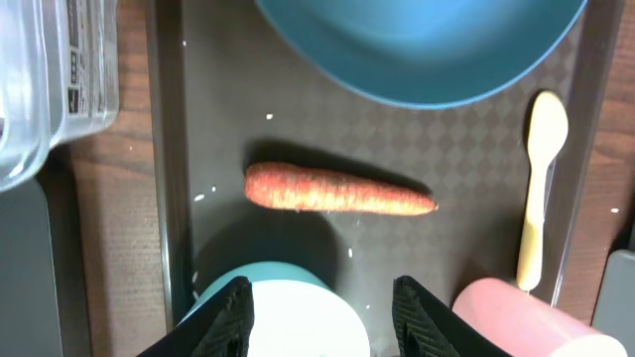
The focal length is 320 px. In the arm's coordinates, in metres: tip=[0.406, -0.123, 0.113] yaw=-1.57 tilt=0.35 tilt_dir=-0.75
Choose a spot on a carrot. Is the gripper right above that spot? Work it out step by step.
Carrot: pixel (285, 186)
Where the gripper would land: (278, 207)
Gap right in the picture: about 0.004 m
Gap up in the picture: about 0.011 m
Picture right, in the arm's axes = (cos(yaw), sin(yaw)) = (cos(-1.57), sin(-1.57)) = (0.001, -1.000)
Picture up, in the arm's axes = (-sin(yaw), cos(yaw)) = (1.000, 0.001)
Move = gap right * picture right + gap up * picture up = 0.004 * (0.001, -1.000) + 0.011 * (1.000, 0.001) = (0.011, -0.004) m
New position = tip + move = (0.406, -0.123) + (0.011, -0.004) = (0.417, -0.127) m
Distance to move = sqrt(0.011^2 + (-0.004)^2) = 0.012 m
Lined up (within 0.02 m)? 0.012 < 0.02, so yes
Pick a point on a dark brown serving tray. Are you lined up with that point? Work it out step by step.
Dark brown serving tray: pixel (230, 77)
Where the gripper would land: (278, 207)
Gap right in the picture: about -0.023 m
Gap up in the picture: about 0.072 m
Picture right, in the arm's axes = (cos(yaw), sin(yaw)) = (cos(-1.57), sin(-1.57)) = (0.001, -1.000)
Picture up, in the arm's axes = (-sin(yaw), cos(yaw)) = (1.000, 0.001)
Move = gap right * picture right + gap up * picture up = -0.023 * (0.001, -1.000) + 0.072 * (1.000, 0.001) = (0.072, 0.023) m
New position = tip + move = (0.406, -0.123) + (0.072, 0.023) = (0.478, -0.100) m
Distance to move = sqrt(0.072^2 + 0.023^2) = 0.076 m
Lined up (within 0.02 m)? 0.076 >= 0.02, so no
